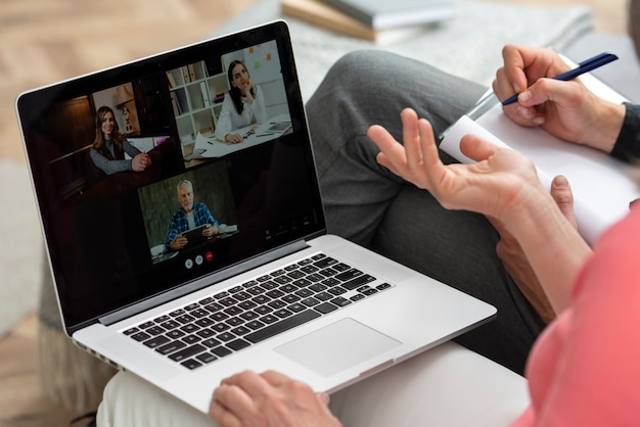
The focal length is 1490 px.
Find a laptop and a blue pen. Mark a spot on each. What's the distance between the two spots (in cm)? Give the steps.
Laptop: pixel (225, 274), depth: about 142.7 cm
Blue pen: pixel (576, 70), depth: about 145.3 cm
Gap across the image: about 39.4 cm
Depth gap = 145.3 - 142.7 = 2.6 cm
Total distance = sqrt(gap across the image^2 + depth gap^2) = sqrt(39.4^2 + 2.6^2) = 39.5 cm
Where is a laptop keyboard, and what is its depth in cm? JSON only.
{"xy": [254, 311], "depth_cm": 137.2}
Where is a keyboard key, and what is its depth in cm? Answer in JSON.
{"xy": [282, 326], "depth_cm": 135.1}
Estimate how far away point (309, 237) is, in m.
1.48
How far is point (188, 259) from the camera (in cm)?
141.0
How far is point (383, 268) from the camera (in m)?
1.43
